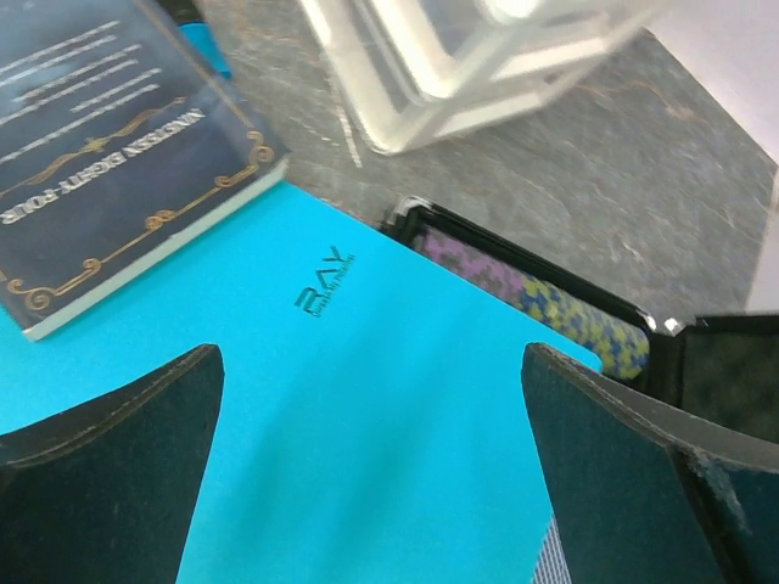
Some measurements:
If this image were rotated 180 degrees, on which side of the dark book located at (62, 133) would the teal book located at (374, 486) be, right or left? Answer: left
If you read the image row by row starting at the top edge, which of the teal book located at (374, 486) or the dark book located at (62, 133) comes up first? Answer: the dark book
